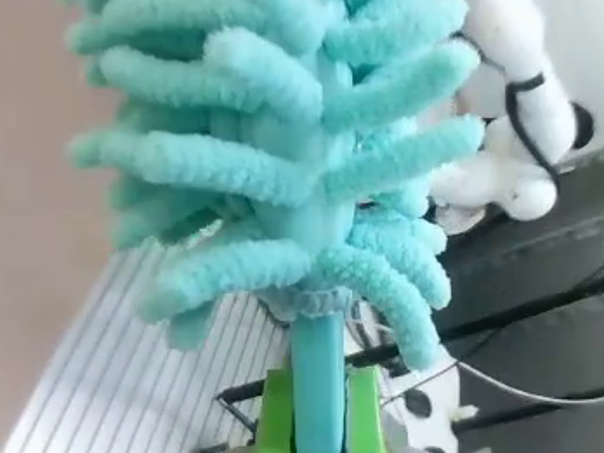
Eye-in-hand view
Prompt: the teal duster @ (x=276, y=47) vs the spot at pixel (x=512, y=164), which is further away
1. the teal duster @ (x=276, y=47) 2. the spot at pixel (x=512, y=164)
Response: 2

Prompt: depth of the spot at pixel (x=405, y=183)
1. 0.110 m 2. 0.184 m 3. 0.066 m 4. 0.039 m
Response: 1

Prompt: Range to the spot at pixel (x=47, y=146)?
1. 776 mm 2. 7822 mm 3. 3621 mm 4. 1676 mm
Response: 1

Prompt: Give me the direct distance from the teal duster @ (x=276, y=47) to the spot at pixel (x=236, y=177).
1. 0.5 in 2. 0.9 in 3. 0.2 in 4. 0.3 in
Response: 2

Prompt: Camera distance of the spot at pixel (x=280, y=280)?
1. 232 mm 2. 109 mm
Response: 2

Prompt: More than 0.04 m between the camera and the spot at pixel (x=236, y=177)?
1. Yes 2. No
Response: 1

